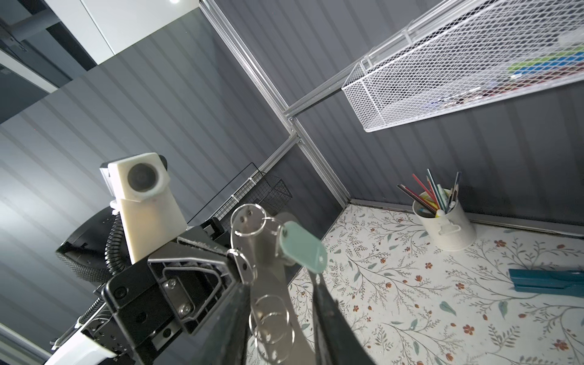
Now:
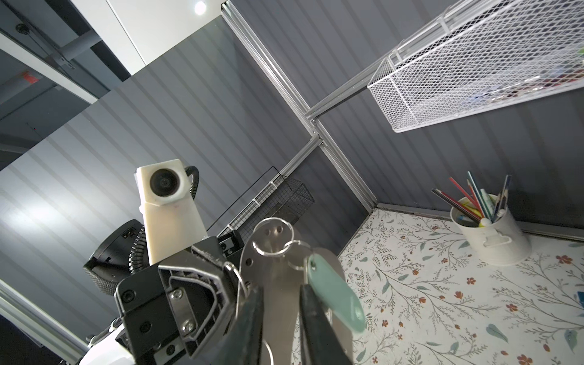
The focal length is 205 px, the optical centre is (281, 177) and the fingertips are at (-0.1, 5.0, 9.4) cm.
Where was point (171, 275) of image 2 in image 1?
[165, 267]
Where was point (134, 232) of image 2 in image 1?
[111, 220]
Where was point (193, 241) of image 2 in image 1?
[176, 234]
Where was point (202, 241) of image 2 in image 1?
[187, 232]
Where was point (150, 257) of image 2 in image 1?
[131, 253]
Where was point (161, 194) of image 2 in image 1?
[139, 189]
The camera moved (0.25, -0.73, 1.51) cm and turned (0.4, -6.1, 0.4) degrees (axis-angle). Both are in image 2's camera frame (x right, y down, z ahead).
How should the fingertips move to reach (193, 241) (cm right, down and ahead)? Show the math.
Match in image 1: (176, 234)
Lens distortion: small
Corrected for the turn = (176, 234) rotated by (-0.4, 6.1, -0.4) degrees = (202, 233)
Parallax in x = 202 - 193 = 9 px, too small to triangulate
Depth by eye ≈ 18.8 cm
Right of the camera ≈ -8.1 cm
Down from the camera ≈ 5.5 cm
From the fingertips = (right, down, depth) - fingertips = (-8.1, 5.5, 18.8) - (-0.1, 5.0, 9.4) = (-8.0, 0.5, 9.4) cm
Would the fingertips close on that exact spot? no
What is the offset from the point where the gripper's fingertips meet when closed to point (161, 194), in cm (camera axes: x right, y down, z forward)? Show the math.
Match in image 1: (139, 189)
Lens distortion: small
Corrected for the turn = (139, 189) rotated by (-0.4, 6.1, -0.4) degrees = (169, 190)
Parallax in x = 169 - 161 = 8 px, too small to triangulate
Depth by eye ≈ 16.7 cm
Right of the camera ≈ -9.8 cm
Down from the camera ≈ 1.2 cm
From the fingertips = (right, down, depth) - fingertips = (-9.8, 1.2, 16.7) - (-0.1, 5.0, 9.4) = (-9.7, -3.8, 7.3) cm
Would the fingertips close on that exact spot? no
